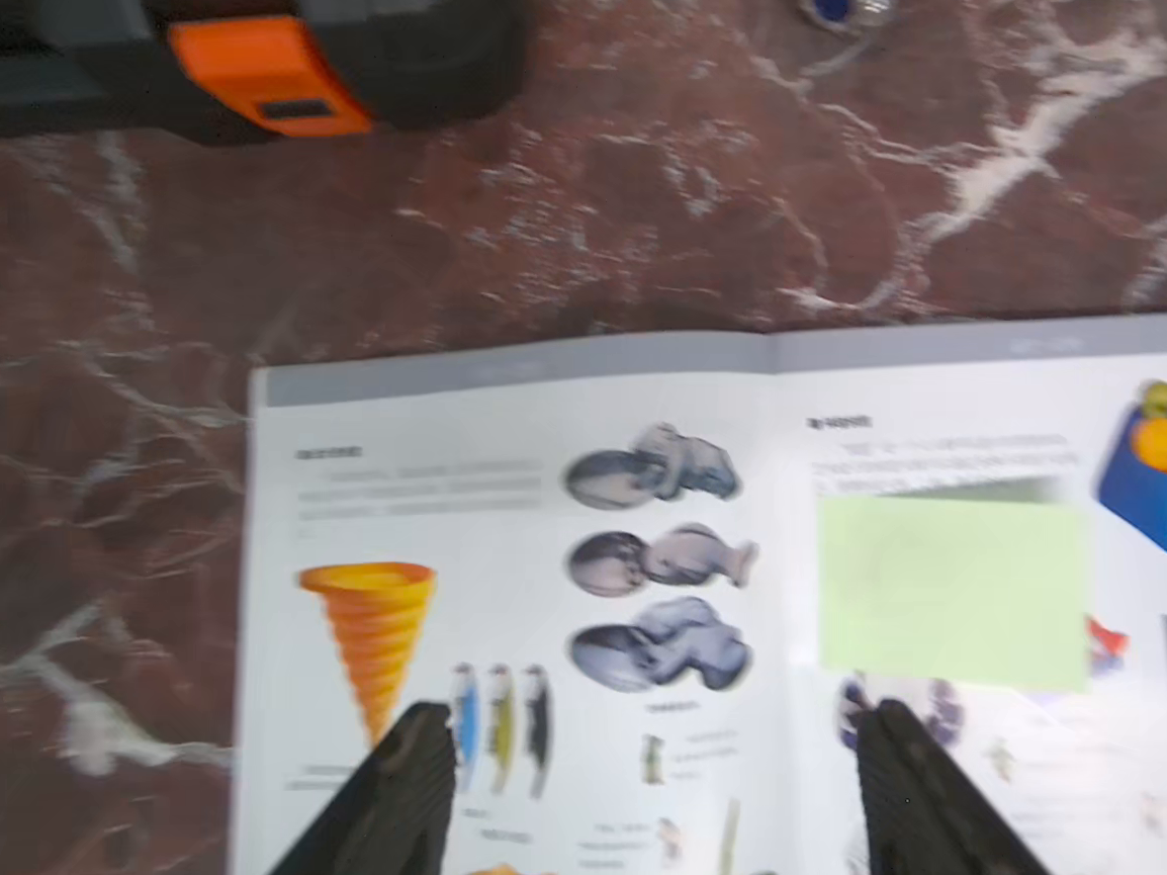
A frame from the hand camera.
Operator: What is the longest measurement of the pale green sticky note at (948, 583) in centimeters? A rough figure will do. Say it as you would aloud.
Robot: Eight centimetres.
